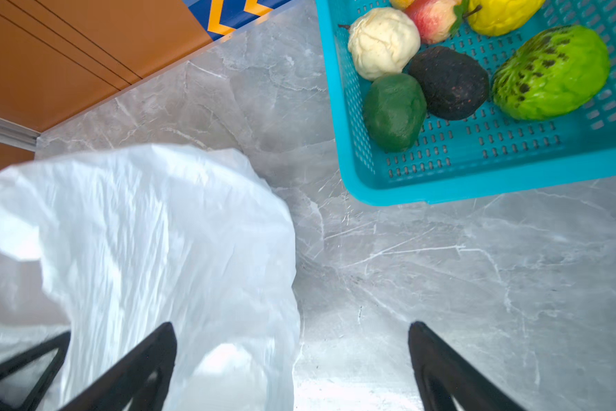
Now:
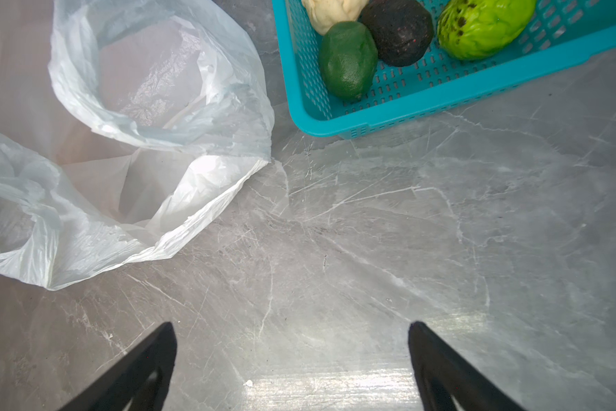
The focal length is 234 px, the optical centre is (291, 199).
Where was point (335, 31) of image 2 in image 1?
[384, 85]
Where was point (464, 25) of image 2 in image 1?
[527, 92]
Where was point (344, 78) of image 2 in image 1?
[391, 131]
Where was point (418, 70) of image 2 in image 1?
[467, 122]
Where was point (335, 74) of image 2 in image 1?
[381, 127]
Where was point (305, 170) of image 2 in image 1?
[342, 215]
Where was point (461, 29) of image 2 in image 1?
[523, 94]
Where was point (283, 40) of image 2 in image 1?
[336, 99]
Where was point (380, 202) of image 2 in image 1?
[422, 257]
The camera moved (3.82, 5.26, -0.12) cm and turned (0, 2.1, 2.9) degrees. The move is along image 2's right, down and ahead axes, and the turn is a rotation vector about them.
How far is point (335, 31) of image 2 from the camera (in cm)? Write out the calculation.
In image 1: (384, 85)
Lens distortion: small, but non-square pixels can throw off triangulation
Depth ≈ 26.0 cm
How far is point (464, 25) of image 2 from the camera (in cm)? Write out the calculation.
In image 1: (527, 92)
Lens distortion: small, but non-square pixels can throw off triangulation
Depth ≈ 22.2 cm
